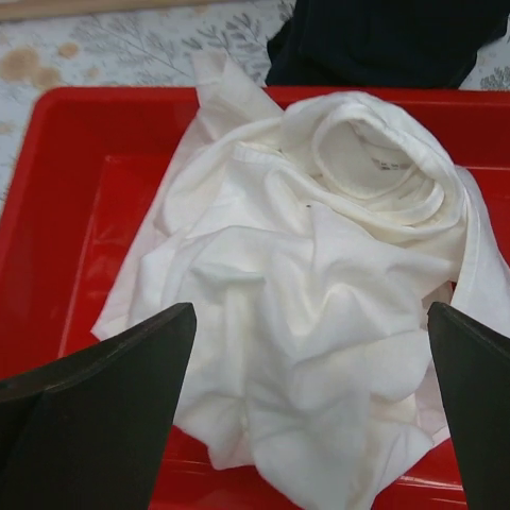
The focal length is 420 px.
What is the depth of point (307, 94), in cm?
30.3
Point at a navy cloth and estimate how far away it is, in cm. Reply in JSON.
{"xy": [345, 43], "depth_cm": 29.3}
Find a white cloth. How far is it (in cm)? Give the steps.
Pixel: (311, 223)
Endpoints: (264, 476), (401, 109)
Size in the image = √((401 − 264)² + (476 − 109)²) = 392 px
Physical size ≈ 21.3 cm
Depth = focal length × physical size ÷ size in the image = 420 × 21.3 ÷ 392 = 22.8 cm
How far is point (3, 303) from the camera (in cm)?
28.7
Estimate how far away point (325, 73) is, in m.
0.310
